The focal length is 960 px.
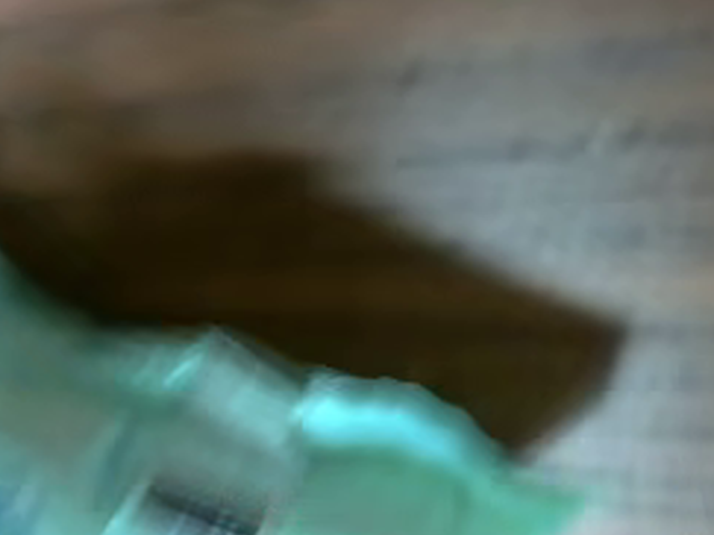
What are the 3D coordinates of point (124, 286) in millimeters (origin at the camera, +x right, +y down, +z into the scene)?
(-25, 2, 110)

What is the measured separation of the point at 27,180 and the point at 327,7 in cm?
3.8

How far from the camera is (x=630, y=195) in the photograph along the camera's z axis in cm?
9.1

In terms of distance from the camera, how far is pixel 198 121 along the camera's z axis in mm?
97

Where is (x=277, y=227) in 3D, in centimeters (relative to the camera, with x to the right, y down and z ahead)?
(-0.8, -0.4, 10.2)

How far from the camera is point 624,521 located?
4.57 inches

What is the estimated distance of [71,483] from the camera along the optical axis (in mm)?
101

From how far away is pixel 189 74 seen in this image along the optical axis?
94mm

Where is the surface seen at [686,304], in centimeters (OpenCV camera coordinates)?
(3.5, 0.4, 9.7)

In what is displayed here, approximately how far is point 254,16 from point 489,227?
3.0 cm

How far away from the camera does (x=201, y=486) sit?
100 mm

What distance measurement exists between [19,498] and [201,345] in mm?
24

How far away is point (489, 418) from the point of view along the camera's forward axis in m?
0.111

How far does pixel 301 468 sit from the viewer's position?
0.336 feet

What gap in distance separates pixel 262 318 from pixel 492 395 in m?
0.027

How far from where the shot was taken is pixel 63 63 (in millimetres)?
96
